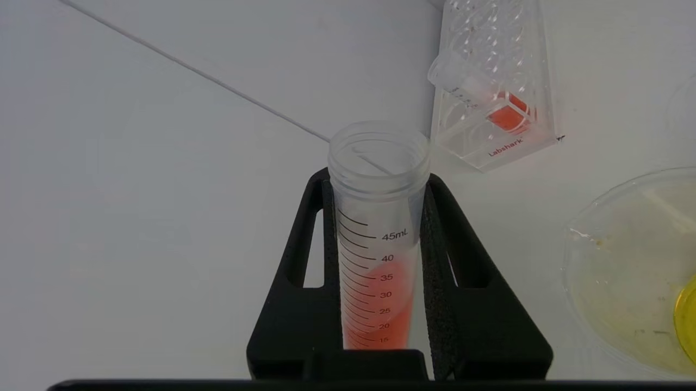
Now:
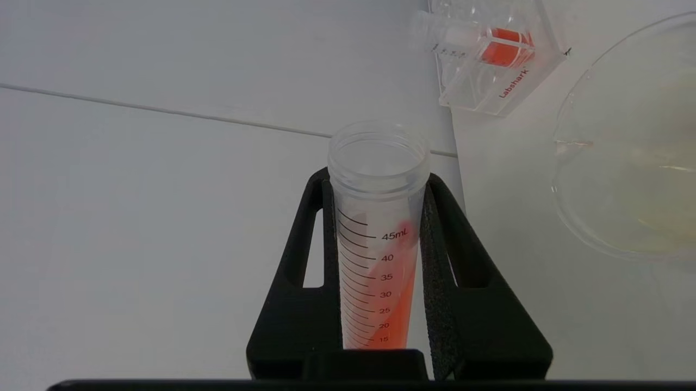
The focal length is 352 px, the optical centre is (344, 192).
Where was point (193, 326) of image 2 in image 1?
[114, 296]
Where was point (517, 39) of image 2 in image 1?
[525, 110]
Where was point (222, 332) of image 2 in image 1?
[146, 310]
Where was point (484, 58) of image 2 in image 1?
[491, 116]
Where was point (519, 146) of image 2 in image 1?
[488, 204]
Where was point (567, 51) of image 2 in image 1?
[561, 137]
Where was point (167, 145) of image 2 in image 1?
[139, 85]
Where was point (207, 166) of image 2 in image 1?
[180, 123]
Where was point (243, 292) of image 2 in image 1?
[182, 272]
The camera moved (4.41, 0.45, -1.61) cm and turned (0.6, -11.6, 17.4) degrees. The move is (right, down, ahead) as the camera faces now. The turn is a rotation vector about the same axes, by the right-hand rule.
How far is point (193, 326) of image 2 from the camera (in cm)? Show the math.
In image 1: (114, 296)
Lens distortion: small
Without the rotation = (114, 296) rotated by (-0.6, 11.6, -17.4) degrees = (240, 339)
Disparity in x = 240 − 193 = 47 px
Pixels from centre = 240 − 344 = -104 px
Depth = (focal length × move right − pixels from centre × move ahead) ÷ disparity = (352 × 4.41 − (-104) × (-1.61)) ÷ 47 = (1552.32 − 167.44) ÷ 47 = 1384.88 ÷ 47 = 29.5 cm
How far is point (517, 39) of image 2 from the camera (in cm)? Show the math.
In image 1: (525, 110)
Lens distortion: small
Without the rotation = (525, 110) rotated by (-0.6, 11.6, -17.4) degrees = (586, 35)
Disparity in x = 586 − 517 = 69 px
Pixels from centre = 586 − 344 = 242 px
Depth = (focal length × move right − pixels from centre × move ahead) ÷ disparity = (352 × 4.41 − 242 × (-1.61)) ÷ 69 = (1552.32 − (-389.62)) ÷ 69 = 1941.94 ÷ 69 = 28.1 cm
